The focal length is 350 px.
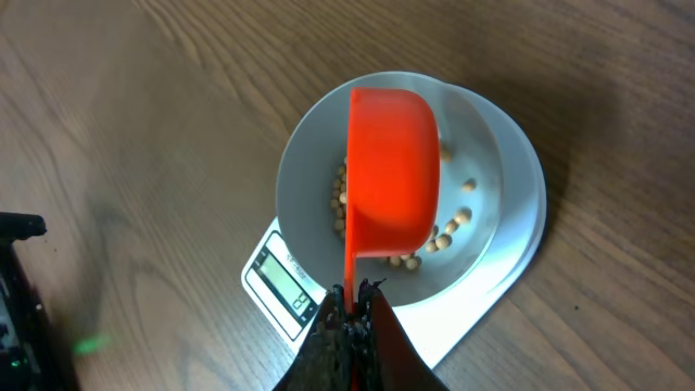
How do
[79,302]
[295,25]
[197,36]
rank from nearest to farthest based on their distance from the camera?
1. [295,25]
2. [197,36]
3. [79,302]

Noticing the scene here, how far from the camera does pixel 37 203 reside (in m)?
0.480

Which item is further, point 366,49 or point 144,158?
point 144,158

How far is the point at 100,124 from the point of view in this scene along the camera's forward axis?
435mm

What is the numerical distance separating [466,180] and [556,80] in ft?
0.319

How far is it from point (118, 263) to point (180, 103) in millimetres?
189

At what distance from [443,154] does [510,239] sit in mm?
58

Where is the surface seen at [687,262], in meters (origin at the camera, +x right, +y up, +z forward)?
(0.181, -0.036, 0.184)

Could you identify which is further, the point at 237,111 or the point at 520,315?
the point at 237,111

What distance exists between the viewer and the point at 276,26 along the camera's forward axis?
1.077 ft

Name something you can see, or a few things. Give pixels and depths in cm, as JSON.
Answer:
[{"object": "pale bowl", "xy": [290, 186], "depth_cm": 20.7}, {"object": "red scoop", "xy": [393, 163], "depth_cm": 9.7}]

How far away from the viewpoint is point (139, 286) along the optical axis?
369 millimetres

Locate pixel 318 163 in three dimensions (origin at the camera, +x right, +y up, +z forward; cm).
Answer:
(-1.6, 1.9, 22.0)

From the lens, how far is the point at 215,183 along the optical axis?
0.338m

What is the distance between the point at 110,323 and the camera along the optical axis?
383 mm

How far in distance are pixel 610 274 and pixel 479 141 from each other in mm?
115

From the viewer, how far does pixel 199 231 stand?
34.0 cm

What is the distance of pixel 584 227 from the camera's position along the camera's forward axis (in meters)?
0.205
